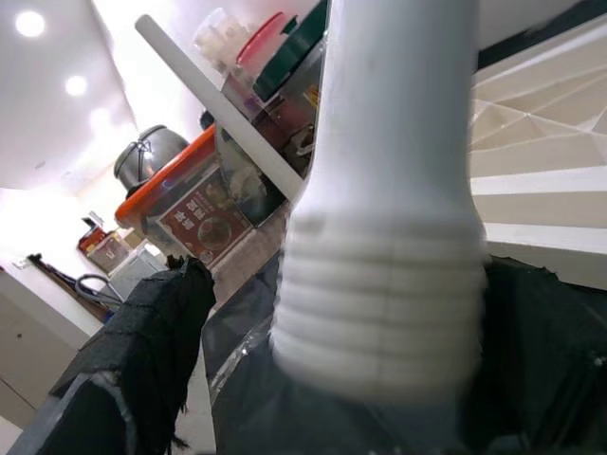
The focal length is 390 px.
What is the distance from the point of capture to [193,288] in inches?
3.46

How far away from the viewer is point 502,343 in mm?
76

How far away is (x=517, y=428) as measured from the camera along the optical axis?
0.07 meters

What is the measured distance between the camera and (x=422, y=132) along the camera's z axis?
0.247 ft

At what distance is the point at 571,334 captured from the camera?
0.06m

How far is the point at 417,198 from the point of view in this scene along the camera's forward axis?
0.234 feet

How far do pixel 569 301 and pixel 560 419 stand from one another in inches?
0.79

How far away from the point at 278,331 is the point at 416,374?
0.03m

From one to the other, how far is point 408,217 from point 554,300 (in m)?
0.03

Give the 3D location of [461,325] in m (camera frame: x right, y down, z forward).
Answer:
(0.030, 0.019, 0.076)

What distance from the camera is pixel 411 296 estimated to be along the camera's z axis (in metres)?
0.07

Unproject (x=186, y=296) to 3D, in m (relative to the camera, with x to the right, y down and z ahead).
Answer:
(-0.026, 0.015, 0.084)

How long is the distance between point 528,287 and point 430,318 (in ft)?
0.07

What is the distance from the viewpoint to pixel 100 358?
62mm

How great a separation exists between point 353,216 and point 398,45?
3.5 cm

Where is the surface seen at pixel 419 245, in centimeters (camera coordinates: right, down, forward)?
(2.0, 0.4, 7.1)

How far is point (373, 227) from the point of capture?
0.07 m
